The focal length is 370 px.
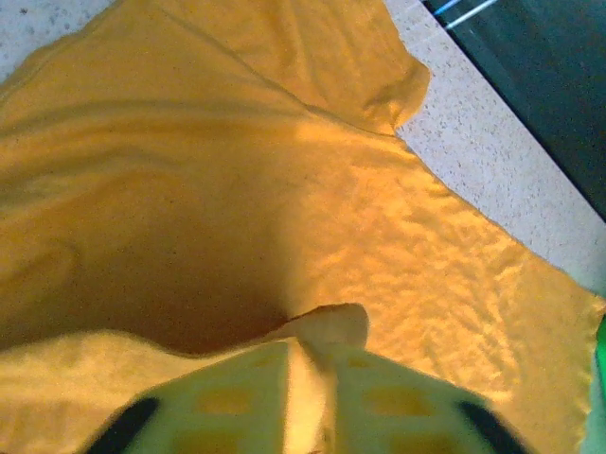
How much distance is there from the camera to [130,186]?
19.7 centimetres

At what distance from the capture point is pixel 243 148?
0.232 m

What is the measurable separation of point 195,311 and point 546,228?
0.409 meters

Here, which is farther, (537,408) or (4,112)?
(537,408)

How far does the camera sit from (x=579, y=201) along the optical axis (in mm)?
469

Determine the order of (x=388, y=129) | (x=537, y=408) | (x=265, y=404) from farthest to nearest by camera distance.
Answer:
(x=537, y=408) → (x=388, y=129) → (x=265, y=404)

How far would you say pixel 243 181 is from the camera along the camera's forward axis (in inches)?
9.14

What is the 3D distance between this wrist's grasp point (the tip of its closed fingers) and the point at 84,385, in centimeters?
14.0

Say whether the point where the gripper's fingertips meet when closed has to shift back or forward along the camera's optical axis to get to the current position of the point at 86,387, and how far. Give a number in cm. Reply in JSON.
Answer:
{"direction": "forward", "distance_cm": 8.2}

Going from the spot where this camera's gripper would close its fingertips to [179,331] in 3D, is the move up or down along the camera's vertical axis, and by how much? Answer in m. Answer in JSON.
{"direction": "down", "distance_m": 0.026}

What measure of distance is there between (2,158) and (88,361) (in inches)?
4.05

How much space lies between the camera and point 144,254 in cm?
20.1

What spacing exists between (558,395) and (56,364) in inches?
19.73

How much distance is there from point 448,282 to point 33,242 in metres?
0.307

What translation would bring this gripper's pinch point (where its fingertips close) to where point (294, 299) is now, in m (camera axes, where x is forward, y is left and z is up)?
(0.155, 0.007, -0.015)

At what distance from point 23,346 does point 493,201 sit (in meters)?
0.391

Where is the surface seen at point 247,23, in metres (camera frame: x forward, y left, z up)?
(0.237, 0.036, 0.132)

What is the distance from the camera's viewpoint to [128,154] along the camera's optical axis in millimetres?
197

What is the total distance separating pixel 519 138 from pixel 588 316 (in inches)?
10.15

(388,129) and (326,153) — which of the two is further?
(388,129)

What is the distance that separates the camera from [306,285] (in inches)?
9.96

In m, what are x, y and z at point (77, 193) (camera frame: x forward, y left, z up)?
(0.184, 0.113, 0.017)

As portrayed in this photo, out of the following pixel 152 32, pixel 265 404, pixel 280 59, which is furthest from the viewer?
pixel 280 59

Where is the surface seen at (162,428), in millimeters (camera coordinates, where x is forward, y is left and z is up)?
(56, 22, -31)

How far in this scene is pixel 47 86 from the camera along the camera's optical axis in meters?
0.181

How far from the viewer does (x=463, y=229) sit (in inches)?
13.60

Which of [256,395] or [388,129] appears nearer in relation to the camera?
[256,395]
